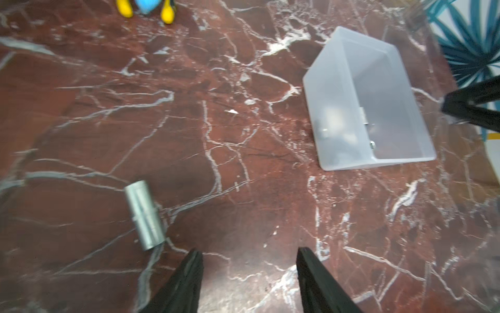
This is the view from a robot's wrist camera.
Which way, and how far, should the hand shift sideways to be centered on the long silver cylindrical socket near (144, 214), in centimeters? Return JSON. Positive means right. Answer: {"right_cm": -7.9}
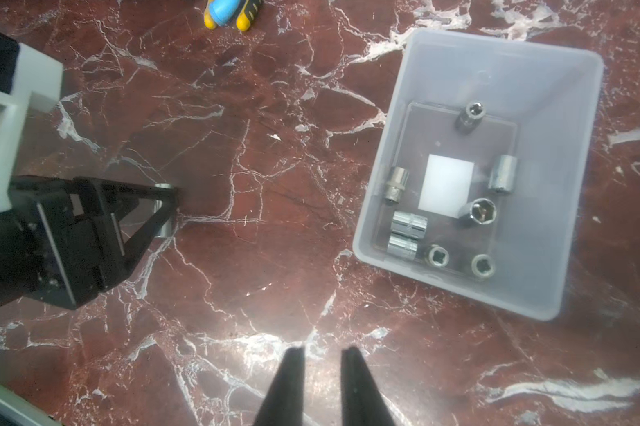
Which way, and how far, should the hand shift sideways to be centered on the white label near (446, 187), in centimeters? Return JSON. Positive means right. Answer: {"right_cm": 10.2}
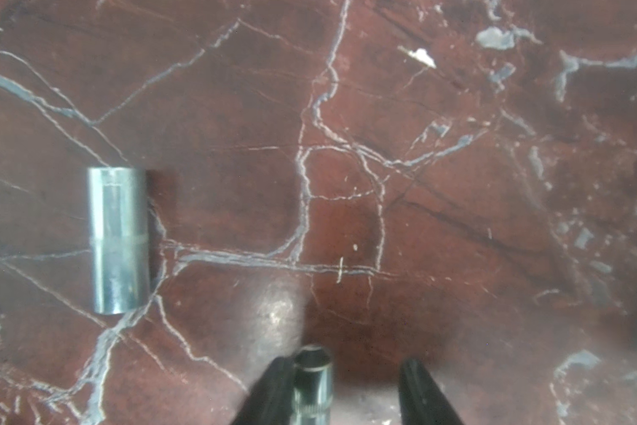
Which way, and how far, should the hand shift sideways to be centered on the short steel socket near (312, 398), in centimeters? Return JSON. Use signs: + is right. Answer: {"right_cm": -1.2}
